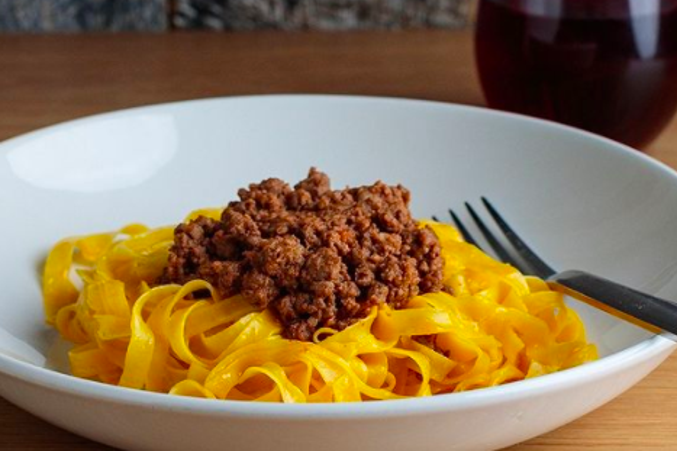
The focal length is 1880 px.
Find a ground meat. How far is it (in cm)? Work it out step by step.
Pixel: (310, 253)
Edge pixels: (171, 250), (438, 253)
Apparent size = sqrt((438 - 171)**2 + (253 - 250)**2) = 267 px
Physical size ~ 8.7 cm
Distance = focal length * physical size / apparent size = 1880 * 8.7 / 267 = 61.3 cm
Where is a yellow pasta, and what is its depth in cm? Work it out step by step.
Pixel: (283, 367)
Edge pixels: (48, 315), (592, 345)
Apparent size = sqrt((592 - 48)**2 + (345 - 315)**2) = 545 px
Physical size ~ 17.8 cm
Distance = focal length * physical size / apparent size = 1880 * 17.8 / 545 = 61.4 cm
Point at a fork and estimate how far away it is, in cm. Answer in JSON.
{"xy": [615, 293], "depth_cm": 60.8}
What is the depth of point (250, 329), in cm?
60.0
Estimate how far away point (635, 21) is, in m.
0.81
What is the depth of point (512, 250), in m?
0.71
